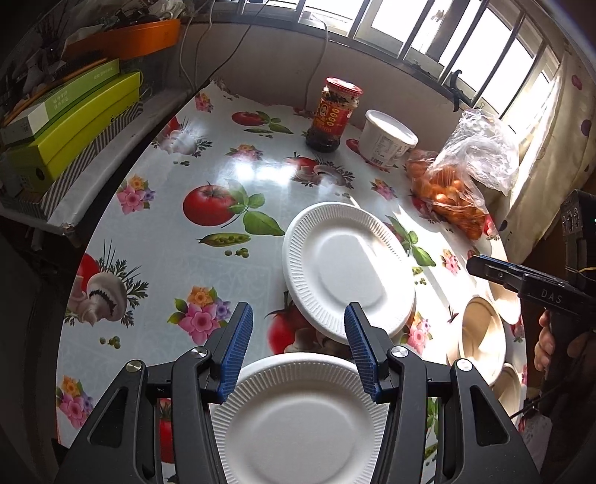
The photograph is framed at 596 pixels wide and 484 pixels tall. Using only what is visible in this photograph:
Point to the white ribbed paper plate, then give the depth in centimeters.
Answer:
[298,421], 16.2 centimeters

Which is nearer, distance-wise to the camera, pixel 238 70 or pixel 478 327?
pixel 478 327

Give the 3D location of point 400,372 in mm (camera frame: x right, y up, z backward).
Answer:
(37, -44, -67)

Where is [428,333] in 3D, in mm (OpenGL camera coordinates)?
(172, -108, -247)

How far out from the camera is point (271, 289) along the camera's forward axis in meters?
0.23

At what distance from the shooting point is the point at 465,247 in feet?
1.24

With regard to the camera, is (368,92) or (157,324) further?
(368,92)

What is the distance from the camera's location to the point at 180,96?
0.43 meters

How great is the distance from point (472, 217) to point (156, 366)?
537 mm

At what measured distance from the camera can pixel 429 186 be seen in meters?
0.38

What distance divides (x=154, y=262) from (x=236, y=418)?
170 millimetres

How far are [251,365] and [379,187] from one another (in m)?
0.35

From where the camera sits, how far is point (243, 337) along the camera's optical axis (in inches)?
3.95

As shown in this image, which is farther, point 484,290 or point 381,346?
point 484,290

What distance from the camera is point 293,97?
49.0 centimetres

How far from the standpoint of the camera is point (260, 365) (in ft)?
0.54

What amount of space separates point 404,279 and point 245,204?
0.732 feet

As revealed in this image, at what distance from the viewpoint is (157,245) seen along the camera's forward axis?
216mm
